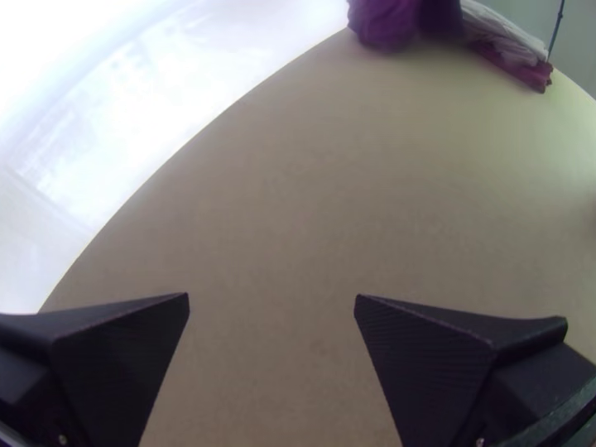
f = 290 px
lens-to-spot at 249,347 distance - 24.6cm
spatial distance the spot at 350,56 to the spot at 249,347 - 46.7cm
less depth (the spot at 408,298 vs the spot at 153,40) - The spot at 408,298
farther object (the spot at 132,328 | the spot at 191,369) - The spot at 191,369
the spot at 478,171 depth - 29.8cm
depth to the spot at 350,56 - 43.2cm
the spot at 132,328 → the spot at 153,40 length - 52.7cm
